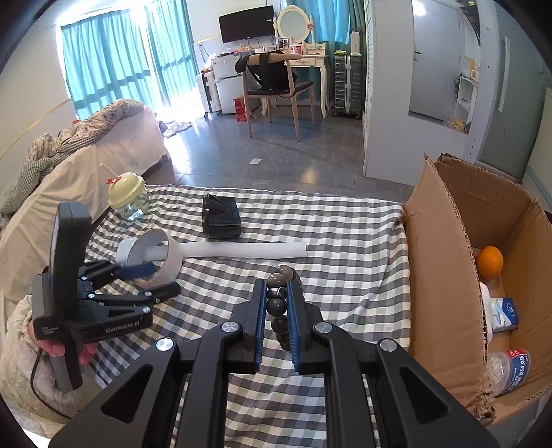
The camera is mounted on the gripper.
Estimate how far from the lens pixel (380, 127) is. About 94.2 cm.
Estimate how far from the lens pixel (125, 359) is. About 16.9 cm.
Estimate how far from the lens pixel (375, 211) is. About 27.2 cm.
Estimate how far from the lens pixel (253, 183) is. About 126.7 cm.
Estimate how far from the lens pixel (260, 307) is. About 9.7 cm.
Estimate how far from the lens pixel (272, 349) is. About 18.3 cm.
